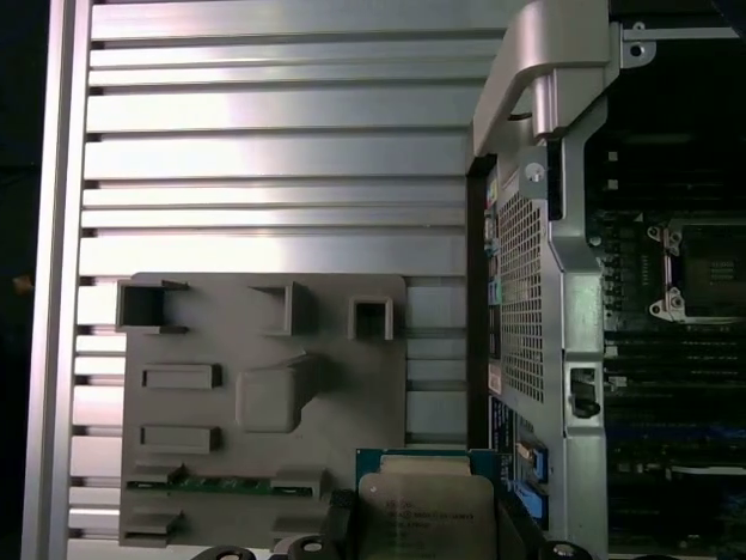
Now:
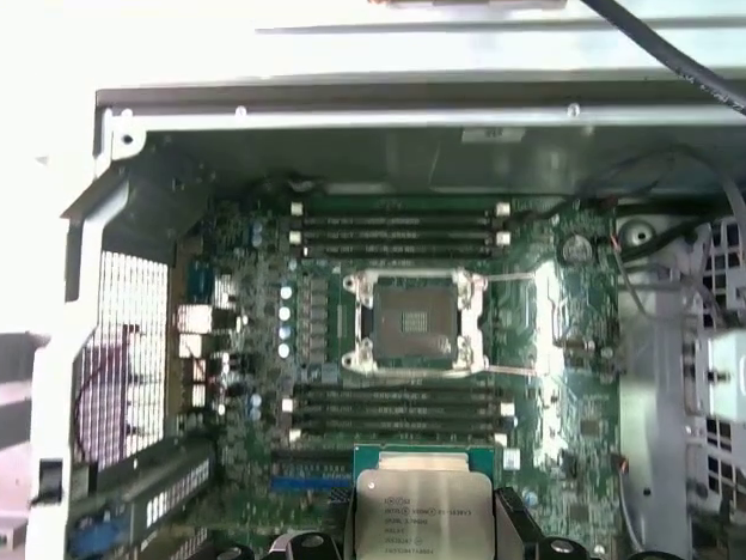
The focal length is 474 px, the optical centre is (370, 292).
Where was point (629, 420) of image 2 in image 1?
out of view
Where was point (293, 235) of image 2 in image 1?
[611, 182]
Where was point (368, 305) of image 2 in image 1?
[676, 254]
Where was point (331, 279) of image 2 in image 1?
[635, 228]
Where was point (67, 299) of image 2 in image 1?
[550, 218]
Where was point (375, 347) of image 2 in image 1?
[683, 295]
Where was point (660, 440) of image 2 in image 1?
out of view
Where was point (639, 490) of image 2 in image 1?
out of view
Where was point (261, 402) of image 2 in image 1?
hidden
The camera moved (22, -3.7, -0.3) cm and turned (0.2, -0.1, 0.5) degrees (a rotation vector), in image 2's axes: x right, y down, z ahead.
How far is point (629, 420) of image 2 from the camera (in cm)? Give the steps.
Same point in image 1: out of view, so can't triangulate
Estimated depth ≈ 34.1 cm
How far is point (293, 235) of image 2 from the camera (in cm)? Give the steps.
Same point in image 1: (611, 182)
Lens distortion: small
Without the rotation = (611, 182) rotated by (-0.2, 0.1, -0.5) degrees = (611, 182)
Disparity in x = 611 - 293 = 318 px
Pixels from centre = 611 - 370 = 241 px
Depth = (focal length · move right - pixels from centre · move ahead) / disparity = (474 · 22 - 241 · (-0.3)) / 318 = (10428 - (-72.3)) / 318 = 10500.3 / 318 = 33.0 cm
